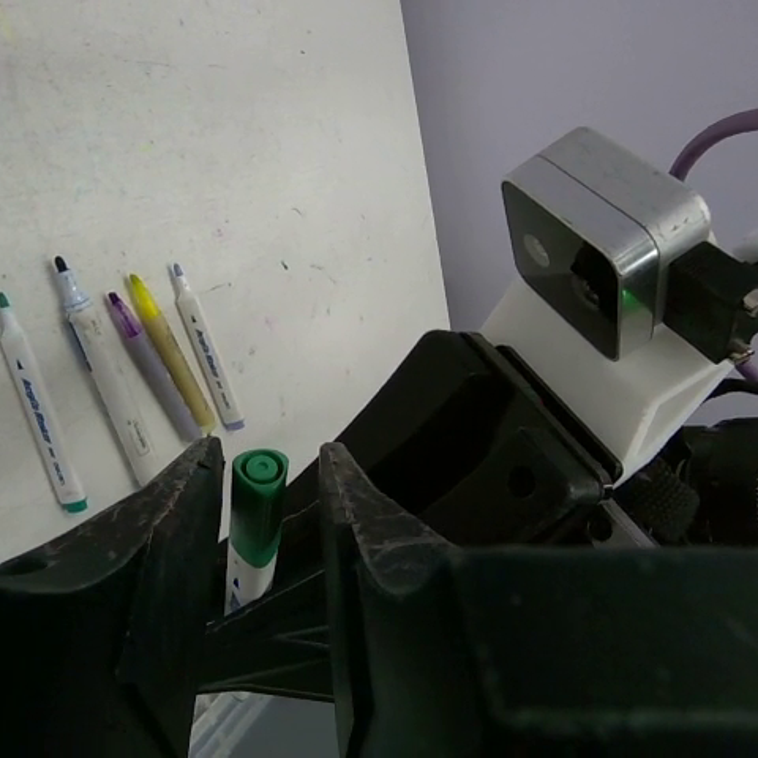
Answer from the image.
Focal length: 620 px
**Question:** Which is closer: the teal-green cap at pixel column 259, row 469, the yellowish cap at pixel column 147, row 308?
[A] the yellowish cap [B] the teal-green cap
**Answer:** [B]

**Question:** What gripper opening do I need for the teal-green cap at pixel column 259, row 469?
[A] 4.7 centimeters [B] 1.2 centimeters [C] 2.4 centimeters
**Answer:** [B]

